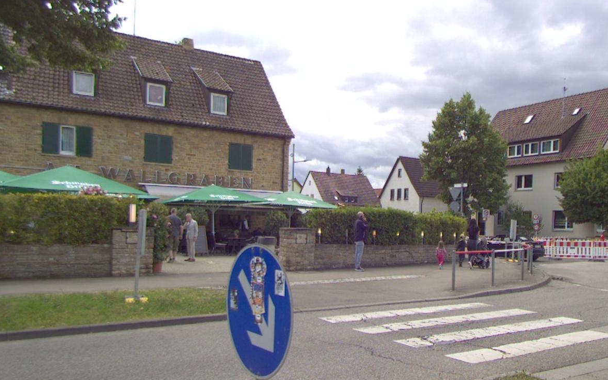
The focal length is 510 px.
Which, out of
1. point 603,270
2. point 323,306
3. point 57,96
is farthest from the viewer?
point 57,96

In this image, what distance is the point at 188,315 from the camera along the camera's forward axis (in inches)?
324

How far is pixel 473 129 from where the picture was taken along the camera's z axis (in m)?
38.4

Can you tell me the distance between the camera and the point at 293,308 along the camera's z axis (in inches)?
358

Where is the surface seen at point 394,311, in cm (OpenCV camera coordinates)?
(158, 204, 871)

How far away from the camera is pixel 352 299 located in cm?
984

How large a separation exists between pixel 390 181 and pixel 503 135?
16954 millimetres

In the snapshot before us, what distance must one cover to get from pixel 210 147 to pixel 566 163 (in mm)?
27270

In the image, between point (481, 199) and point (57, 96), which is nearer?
point (57, 96)

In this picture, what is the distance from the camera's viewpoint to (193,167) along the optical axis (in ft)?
93.6

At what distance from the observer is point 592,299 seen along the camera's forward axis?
10.3m

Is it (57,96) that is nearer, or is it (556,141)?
(57,96)

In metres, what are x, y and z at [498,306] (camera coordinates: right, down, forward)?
(3.73, 2.13, 9.39)

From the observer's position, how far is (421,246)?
18.9m

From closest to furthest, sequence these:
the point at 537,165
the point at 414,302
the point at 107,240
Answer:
the point at 414,302 < the point at 107,240 < the point at 537,165

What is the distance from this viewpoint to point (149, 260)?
14534 millimetres

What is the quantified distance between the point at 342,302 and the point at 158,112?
2052cm

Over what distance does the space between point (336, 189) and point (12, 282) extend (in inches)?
2589

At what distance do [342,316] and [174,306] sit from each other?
2965 mm

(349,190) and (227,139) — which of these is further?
(349,190)

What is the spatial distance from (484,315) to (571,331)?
1.56 m

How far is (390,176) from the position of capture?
59448mm

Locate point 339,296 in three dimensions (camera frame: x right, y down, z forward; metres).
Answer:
(0.73, 2.08, 10.27)
